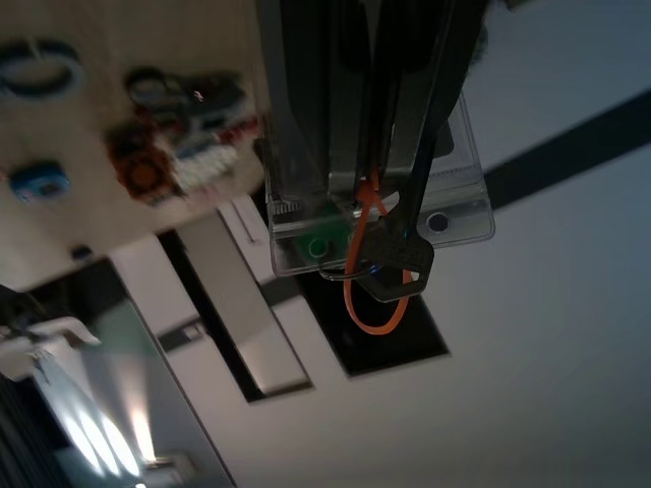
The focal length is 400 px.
**What is the direct line distance between point (144, 78) and point (85, 249)? (Unit: inches) No need to be exact.**
Point (85, 249) lies at a distance from point (144, 78) of about 26 inches.

**Depth estimate for point (144, 78), please. (Unit: inches) No need to be exact.**
The picture puts point (144, 78) at a depth of 17 inches.

**Find the depth of point (82, 237). (Unit: inches) No need to be exact.**
The distance between the lens and point (82, 237) is 34 inches.

**does the camera sit more than 8 inches from point (178, 38)
True or false?**
true

**What depth would a depth sensor at the camera report for point (136, 164)? (Unit: inches) No need to be exact.**
From the viewpoint of this photo, point (136, 164) is 21 inches away.

**distance from camera to point (85, 249)? (Unit: inches) No need to be exact.**
Point (85, 249) has a depth from the camera of 37 inches.

**How far is point (388, 104) from where the picture was taken? (Unit: inches) No need to be exact.**
Point (388, 104) is at a depth of 3 inches.

**Could you tell me how far apart point (388, 104) and point (82, 237) really are? (Unit: inches) No need to be exact.**
From point (388, 104) to point (82, 237) it is 37 inches.

